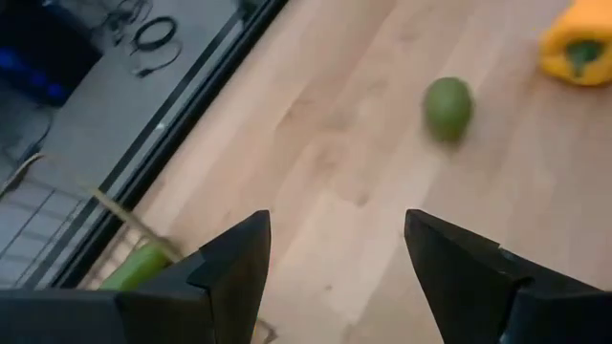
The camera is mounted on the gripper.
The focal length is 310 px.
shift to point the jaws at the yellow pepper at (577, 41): right 0.221 m; up 0.074 m
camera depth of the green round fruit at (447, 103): 0.287 m
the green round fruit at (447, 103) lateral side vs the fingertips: right
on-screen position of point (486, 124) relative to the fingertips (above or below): above
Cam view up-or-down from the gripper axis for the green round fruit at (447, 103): up
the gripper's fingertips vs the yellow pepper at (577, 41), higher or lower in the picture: lower
